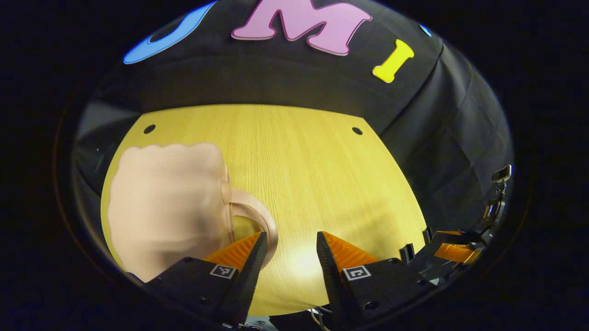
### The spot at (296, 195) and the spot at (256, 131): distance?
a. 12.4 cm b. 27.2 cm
b

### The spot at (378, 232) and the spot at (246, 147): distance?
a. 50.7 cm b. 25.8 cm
a

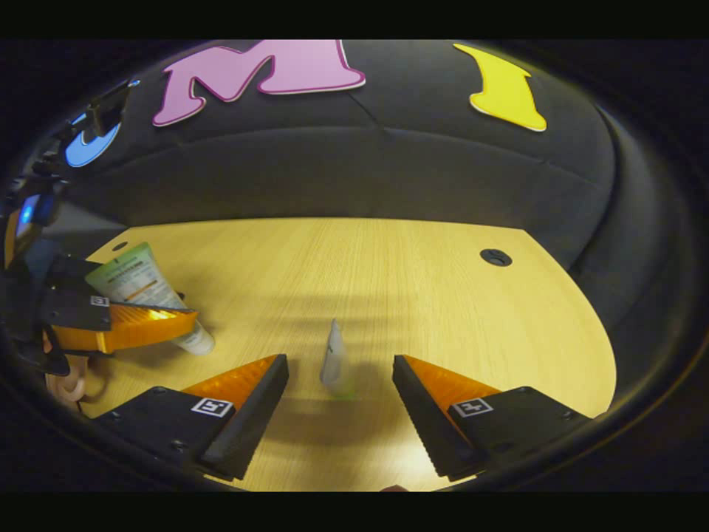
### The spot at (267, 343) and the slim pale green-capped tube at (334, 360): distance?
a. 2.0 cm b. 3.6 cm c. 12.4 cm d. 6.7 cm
d

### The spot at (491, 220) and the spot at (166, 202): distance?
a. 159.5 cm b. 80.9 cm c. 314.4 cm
b

